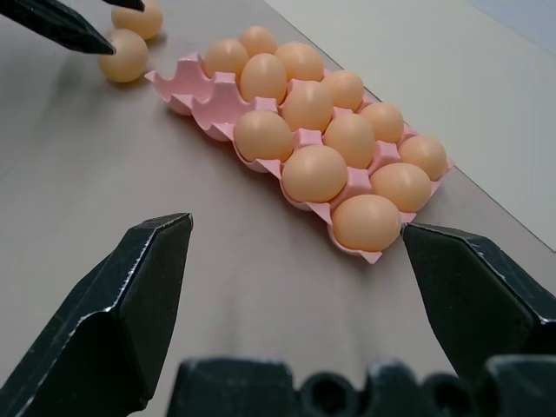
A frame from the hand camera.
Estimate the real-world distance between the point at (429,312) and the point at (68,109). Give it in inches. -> 11.9 in
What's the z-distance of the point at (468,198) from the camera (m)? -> 0.304 m
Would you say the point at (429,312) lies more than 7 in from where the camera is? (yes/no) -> no
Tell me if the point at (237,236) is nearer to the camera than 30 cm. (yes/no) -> yes
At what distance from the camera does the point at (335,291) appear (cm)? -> 22.6 cm
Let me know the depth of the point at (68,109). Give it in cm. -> 27.8 cm
